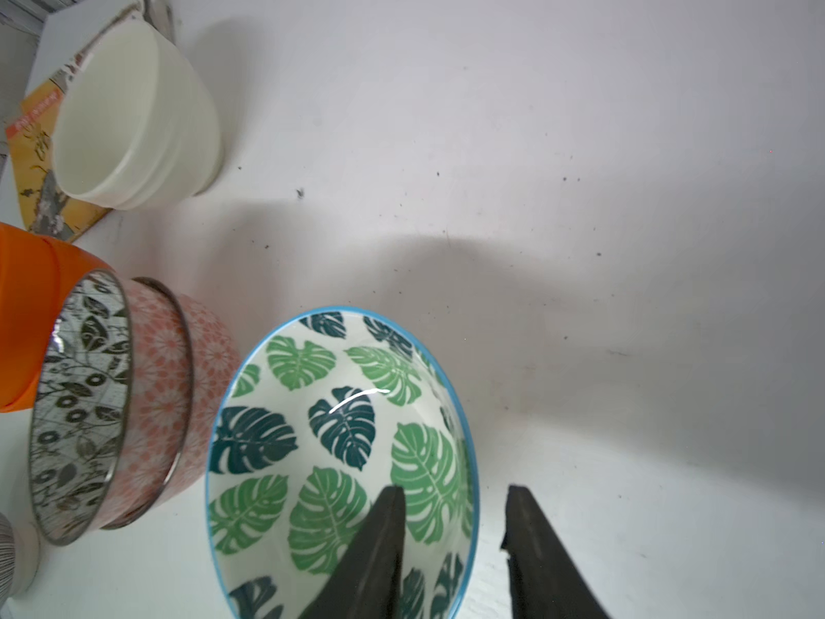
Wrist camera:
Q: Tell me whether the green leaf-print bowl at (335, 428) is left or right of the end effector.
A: left
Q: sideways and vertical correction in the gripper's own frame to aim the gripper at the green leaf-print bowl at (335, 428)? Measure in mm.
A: left: 57 mm and down: 39 mm
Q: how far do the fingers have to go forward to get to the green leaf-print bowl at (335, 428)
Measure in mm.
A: 66 mm
